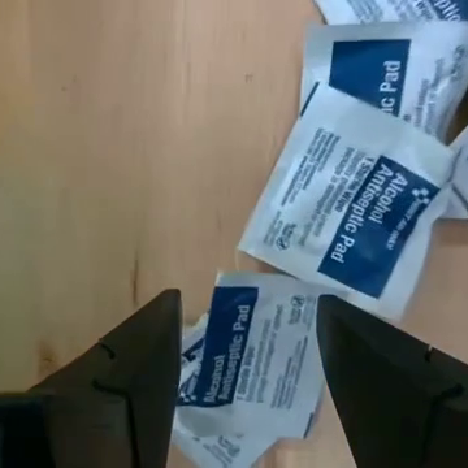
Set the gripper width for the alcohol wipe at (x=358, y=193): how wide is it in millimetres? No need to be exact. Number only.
45
